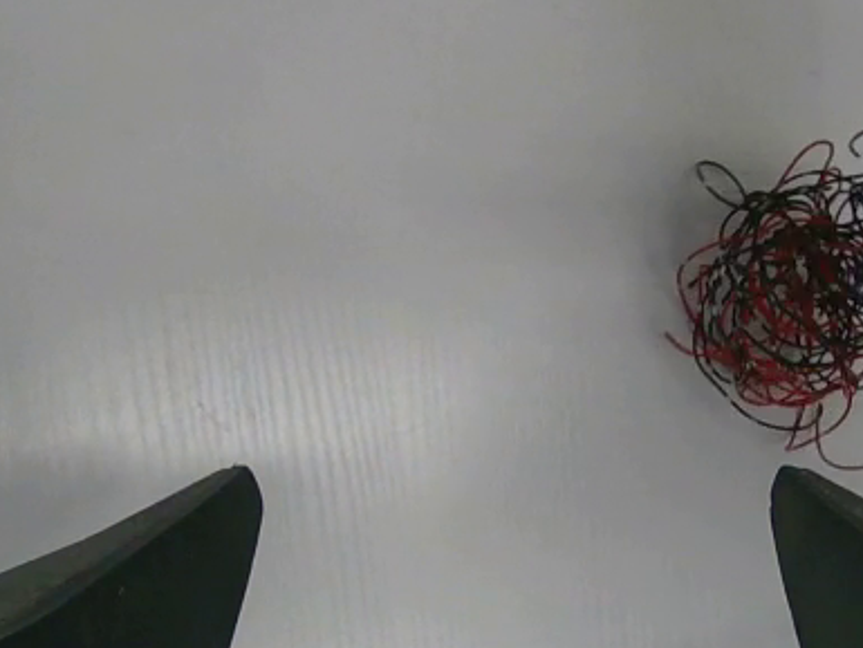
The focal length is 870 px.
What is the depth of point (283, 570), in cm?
27.4
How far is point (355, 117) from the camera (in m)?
0.29
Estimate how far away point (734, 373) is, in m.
0.35
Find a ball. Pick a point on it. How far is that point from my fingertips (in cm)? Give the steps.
Where the fingertips would meet: at (484, 494), depth: about 14.9 cm
Ball: at (819, 283), depth: about 34.2 cm
Forward = object depth - fingertip depth = 34.2 - 14.9 = 19.3 cm
Right of the fingertips: about 13.2 cm
Down from the fingertips: about -6.1 cm
Straight-line distance = sqrt(forward^2 + right^2 + down^2) = sqrt(19.3^2 + 13.2^2 + (-6.1)^2) = 24.2 cm
